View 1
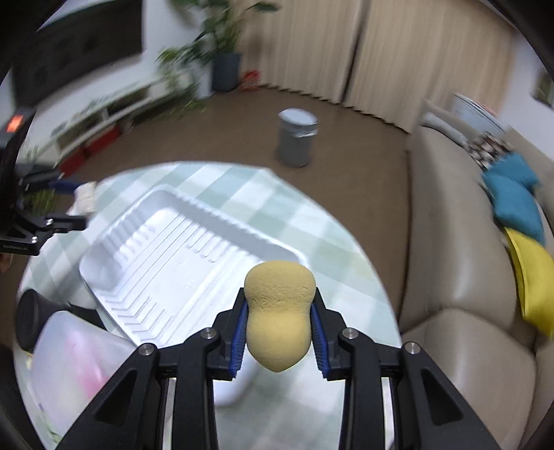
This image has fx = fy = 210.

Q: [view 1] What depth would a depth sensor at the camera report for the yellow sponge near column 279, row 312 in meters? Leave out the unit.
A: 0.090
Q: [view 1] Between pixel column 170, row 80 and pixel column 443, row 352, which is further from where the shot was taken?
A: pixel column 170, row 80
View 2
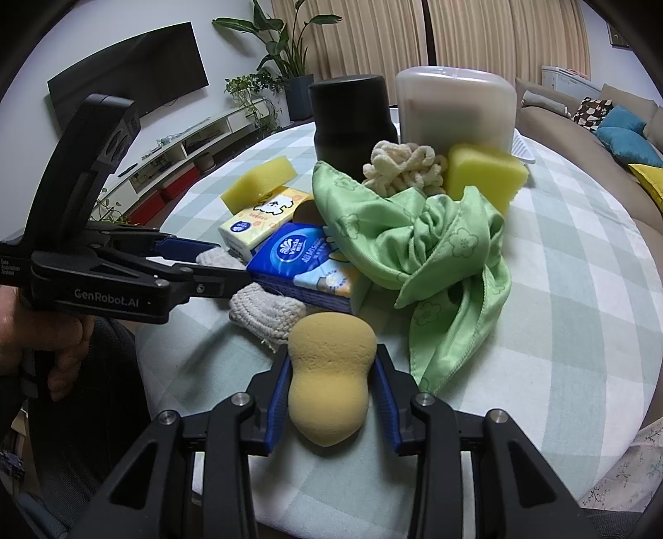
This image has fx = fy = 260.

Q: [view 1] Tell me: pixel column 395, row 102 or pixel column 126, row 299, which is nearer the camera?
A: pixel column 126, row 299
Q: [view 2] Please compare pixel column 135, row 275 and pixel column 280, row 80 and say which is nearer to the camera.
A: pixel column 135, row 275
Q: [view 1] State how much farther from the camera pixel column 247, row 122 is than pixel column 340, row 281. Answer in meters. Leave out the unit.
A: 1.254
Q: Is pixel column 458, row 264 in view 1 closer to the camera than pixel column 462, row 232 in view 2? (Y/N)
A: N
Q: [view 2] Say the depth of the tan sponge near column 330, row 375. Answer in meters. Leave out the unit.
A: 0.090
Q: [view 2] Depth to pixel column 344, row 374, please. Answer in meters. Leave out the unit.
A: 0.091
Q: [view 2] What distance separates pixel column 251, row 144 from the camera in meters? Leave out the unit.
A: 1.961
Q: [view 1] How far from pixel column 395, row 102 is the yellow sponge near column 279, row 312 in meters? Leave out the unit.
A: 2.628
